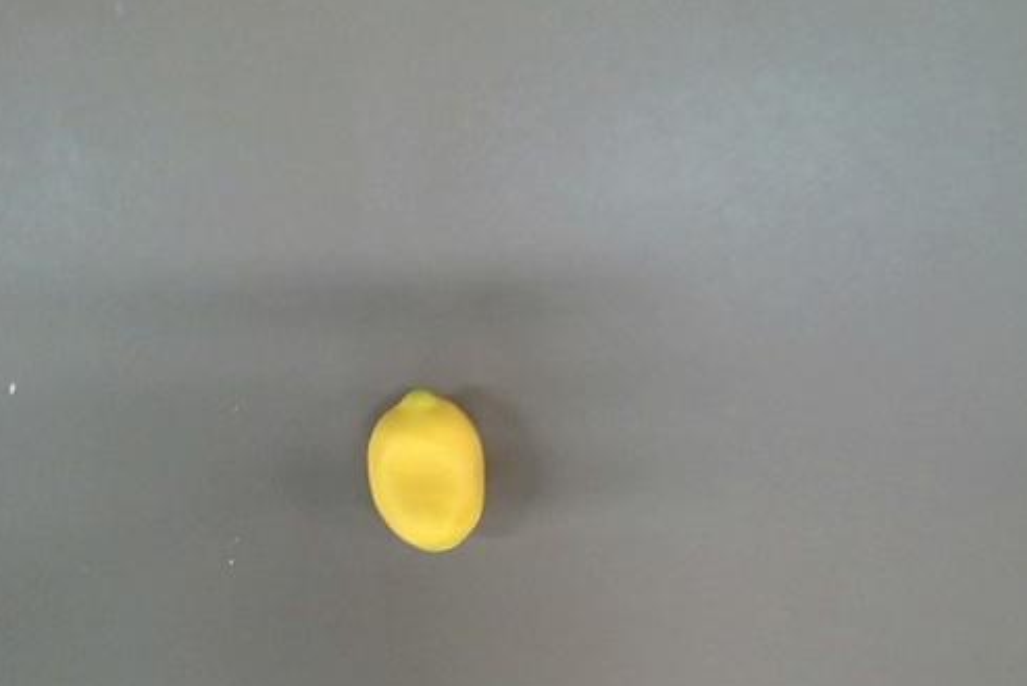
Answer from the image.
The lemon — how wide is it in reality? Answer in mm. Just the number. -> 61
